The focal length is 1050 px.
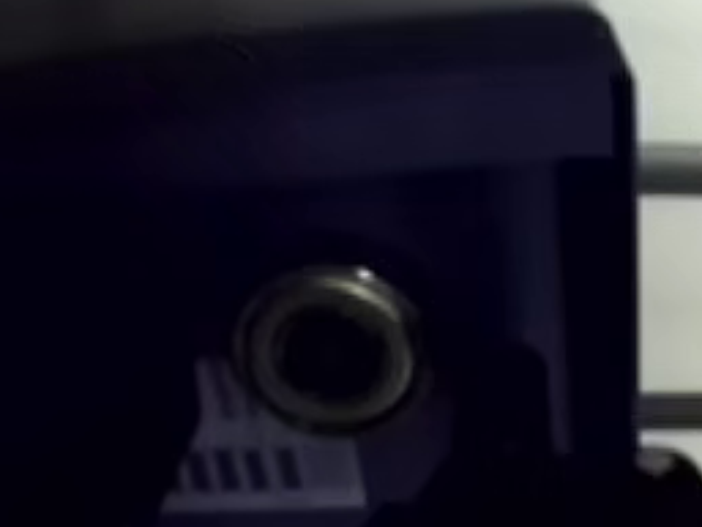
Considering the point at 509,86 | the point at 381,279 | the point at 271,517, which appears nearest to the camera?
the point at 509,86

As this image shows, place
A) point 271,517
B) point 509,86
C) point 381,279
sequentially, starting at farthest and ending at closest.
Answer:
point 271,517 > point 381,279 > point 509,86

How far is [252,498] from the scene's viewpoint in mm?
203

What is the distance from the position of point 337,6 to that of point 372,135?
0.032 metres

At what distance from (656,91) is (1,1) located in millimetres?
111

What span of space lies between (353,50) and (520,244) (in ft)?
0.147

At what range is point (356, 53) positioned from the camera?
15.0cm

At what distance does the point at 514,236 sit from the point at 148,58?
0.066 metres

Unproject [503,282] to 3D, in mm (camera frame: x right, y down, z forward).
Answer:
(26, 3, 176)

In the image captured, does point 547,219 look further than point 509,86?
Yes

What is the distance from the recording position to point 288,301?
0.559ft

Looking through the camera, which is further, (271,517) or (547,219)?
(271,517)

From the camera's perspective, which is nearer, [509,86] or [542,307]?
[509,86]

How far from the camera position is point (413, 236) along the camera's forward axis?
0.570 feet

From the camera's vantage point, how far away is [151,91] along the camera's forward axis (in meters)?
0.150

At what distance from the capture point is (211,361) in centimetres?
18.9

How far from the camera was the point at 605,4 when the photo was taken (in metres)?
0.158

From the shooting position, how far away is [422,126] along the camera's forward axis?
140mm

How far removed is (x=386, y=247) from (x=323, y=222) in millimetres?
11

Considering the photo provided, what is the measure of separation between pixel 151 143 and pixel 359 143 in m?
0.030

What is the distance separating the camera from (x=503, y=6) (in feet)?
0.524

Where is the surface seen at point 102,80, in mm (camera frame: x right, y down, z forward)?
(-39, -28, 158)

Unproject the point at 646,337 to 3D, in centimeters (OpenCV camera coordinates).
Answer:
(5.3, 1.4, 18.5)
